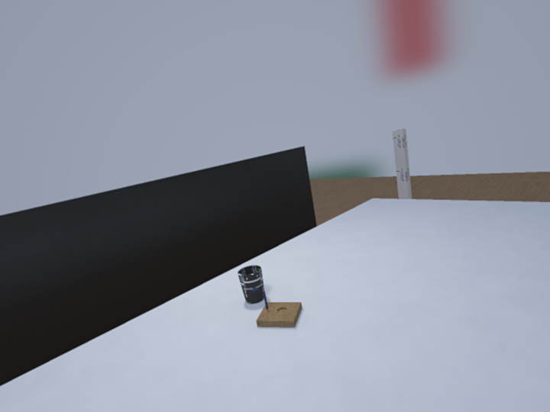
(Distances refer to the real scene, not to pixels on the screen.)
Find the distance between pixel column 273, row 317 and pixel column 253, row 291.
8.7 cm.
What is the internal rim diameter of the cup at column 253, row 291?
4.4 cm.
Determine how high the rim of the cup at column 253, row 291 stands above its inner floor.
5.6 cm.
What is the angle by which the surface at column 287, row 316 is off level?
1 degree.
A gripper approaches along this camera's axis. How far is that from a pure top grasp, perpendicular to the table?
78 degrees.
